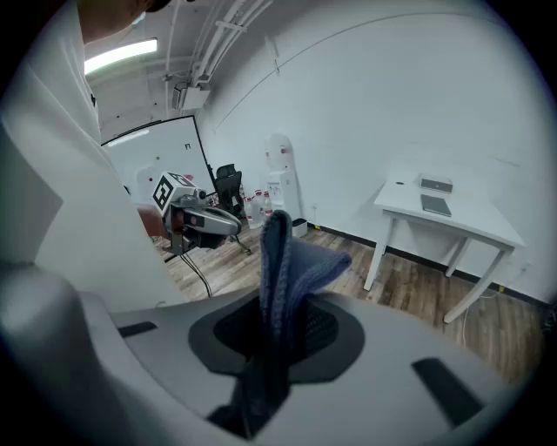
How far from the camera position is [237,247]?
5.528 ft

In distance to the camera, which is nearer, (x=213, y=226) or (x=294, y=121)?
(x=213, y=226)

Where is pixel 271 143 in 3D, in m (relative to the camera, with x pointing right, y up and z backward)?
(-0.073, 0.823, -1.240)

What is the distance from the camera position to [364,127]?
2.515 ft

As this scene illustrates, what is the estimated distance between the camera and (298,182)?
1502mm

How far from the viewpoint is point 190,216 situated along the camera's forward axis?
21.9 cm

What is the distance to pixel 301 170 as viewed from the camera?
4.564 feet

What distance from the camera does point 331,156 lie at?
3.563 feet

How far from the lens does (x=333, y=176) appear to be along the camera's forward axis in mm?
1169

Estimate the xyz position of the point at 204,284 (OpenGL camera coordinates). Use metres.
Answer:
(-0.819, -0.683, -1.266)

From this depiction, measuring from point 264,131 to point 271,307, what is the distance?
1831 millimetres

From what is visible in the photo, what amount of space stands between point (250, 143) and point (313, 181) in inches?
44.17

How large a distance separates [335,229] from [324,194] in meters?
0.435

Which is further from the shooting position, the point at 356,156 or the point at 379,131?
the point at 356,156

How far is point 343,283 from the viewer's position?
994 millimetres

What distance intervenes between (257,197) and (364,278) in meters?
1.627

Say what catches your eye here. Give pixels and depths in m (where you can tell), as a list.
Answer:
- notebook (436, 206)
- cloth (287, 261): 0.092 m

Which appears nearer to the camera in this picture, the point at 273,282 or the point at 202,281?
the point at 273,282
